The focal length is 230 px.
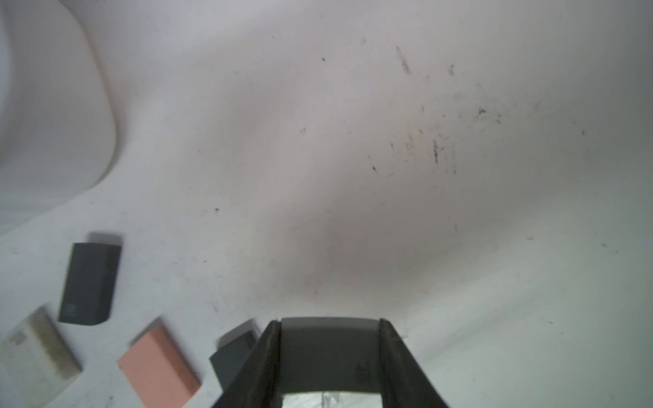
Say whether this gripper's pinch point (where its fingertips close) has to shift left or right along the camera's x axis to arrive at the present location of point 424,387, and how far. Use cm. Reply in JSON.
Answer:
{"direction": "right", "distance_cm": 2.6}

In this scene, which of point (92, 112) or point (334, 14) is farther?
point (334, 14)

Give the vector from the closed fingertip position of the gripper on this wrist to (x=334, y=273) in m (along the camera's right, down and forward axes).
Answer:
(0.004, -0.008, 0.050)

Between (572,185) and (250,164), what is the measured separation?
0.689ft

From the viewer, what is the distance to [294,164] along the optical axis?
154mm

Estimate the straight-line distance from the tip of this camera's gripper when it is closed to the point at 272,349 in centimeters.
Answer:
2.6

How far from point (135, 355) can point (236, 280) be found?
0.222ft

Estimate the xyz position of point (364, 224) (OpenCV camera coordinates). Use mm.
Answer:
(24, 13, 148)

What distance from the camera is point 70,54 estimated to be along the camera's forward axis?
0.446 ft

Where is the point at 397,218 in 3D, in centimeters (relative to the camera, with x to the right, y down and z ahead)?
(4.5, 1.0, 14.8)

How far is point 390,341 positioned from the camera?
0.261 ft

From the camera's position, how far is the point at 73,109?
0.415 ft

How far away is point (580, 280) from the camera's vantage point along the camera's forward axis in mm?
139

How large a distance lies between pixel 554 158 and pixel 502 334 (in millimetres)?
110

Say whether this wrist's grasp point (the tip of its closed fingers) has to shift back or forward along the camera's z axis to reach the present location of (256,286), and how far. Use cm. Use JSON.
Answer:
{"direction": "forward", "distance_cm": 5.0}

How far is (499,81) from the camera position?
15.6 cm

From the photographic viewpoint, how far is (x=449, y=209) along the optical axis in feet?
0.48

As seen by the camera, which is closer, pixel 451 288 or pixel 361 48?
pixel 451 288

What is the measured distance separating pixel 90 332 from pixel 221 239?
0.325 ft

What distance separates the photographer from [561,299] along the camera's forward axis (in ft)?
0.45

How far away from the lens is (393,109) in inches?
6.16

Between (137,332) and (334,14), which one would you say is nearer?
(137,332)

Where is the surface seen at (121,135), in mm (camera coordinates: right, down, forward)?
(-145, -44, 161)

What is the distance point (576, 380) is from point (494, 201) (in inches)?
4.15

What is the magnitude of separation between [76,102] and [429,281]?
0.23 m
